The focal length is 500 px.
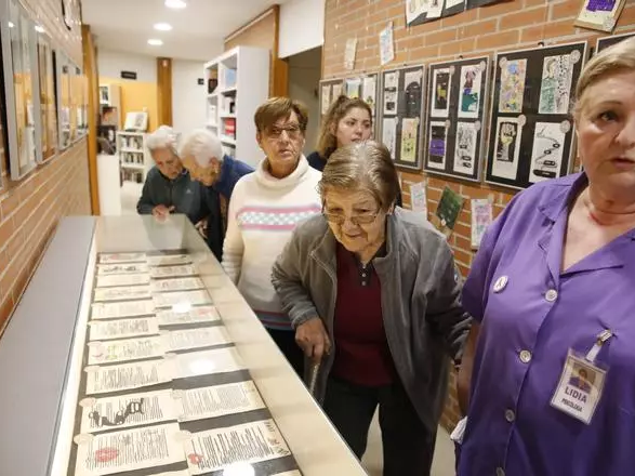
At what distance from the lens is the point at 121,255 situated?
95.5 inches

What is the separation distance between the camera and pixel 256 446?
114cm

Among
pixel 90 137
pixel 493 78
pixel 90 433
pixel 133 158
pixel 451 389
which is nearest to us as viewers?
pixel 90 433

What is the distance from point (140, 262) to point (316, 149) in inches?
45.8

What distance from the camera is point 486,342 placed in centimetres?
111

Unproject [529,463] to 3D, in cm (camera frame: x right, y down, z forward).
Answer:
(43, 46, 101)

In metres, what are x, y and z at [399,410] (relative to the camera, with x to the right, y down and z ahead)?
(0.25, 0.53, 1.52)

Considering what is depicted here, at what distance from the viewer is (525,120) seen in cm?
220

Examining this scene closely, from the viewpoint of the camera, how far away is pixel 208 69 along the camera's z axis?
8.00 meters

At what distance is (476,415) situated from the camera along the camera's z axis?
115cm

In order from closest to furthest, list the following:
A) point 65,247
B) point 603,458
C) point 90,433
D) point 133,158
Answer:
point 603,458, point 90,433, point 65,247, point 133,158

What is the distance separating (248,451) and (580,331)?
2.42 ft

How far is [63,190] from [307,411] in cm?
267

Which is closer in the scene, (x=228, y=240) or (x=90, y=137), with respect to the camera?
(x=228, y=240)

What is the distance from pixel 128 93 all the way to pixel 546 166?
1092cm

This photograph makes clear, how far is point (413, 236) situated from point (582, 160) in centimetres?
50

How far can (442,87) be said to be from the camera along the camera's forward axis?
2706 millimetres

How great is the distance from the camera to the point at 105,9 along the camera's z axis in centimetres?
622

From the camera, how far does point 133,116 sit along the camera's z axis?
11254 mm

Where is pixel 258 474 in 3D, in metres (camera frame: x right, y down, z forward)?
(-0.13, 0.50, 1.06)

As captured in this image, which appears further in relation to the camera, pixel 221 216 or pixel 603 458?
pixel 221 216

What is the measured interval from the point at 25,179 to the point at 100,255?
605 millimetres

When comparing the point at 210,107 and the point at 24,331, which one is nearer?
the point at 24,331
